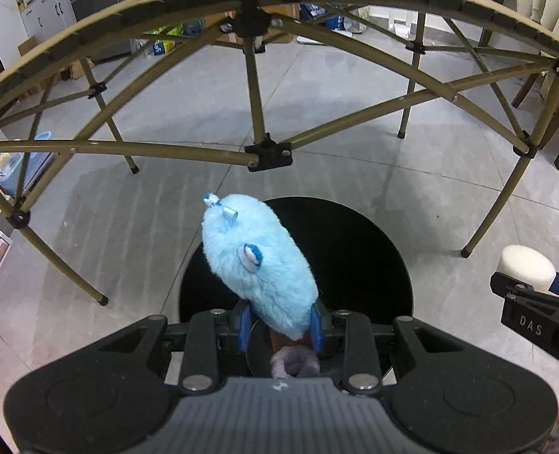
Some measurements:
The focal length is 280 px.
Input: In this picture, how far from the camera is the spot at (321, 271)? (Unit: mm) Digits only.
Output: 408
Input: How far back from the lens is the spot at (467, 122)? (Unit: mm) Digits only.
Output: 853
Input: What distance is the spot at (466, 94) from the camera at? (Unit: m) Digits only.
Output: 0.996
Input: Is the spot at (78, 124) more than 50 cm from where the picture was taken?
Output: yes
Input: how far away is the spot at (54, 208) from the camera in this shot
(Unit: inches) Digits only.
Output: 29.5
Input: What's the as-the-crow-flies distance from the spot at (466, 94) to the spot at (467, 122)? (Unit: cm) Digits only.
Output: 30.0
